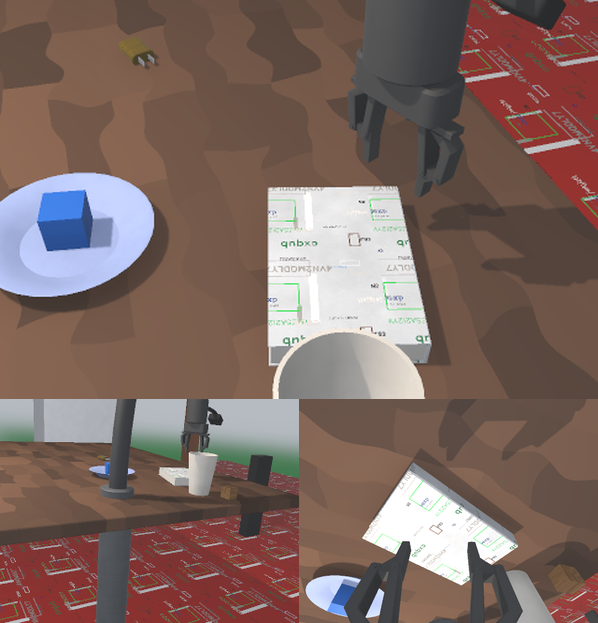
Along the viewing direction, how far away is the block located at (566, 579)?
[A] 13.8 centimetres
[B] 112.3 centimetres
[C] 27.7 centimetres
[D] 55.8 centimetres
-> C
From the camera, how far is the book located at (437, 527)?
[A] 45.0 centimetres
[B] 10.5 centimetres
[C] 5.1 centimetres
[D] 21.7 centimetres
-> D
From where this photo was taken, how far away is the cube located at (341, 600)?
[A] 107.2 centimetres
[B] 16.3 centimetres
[C] 57.2 centimetres
[D] 30.5 centimetres
-> D
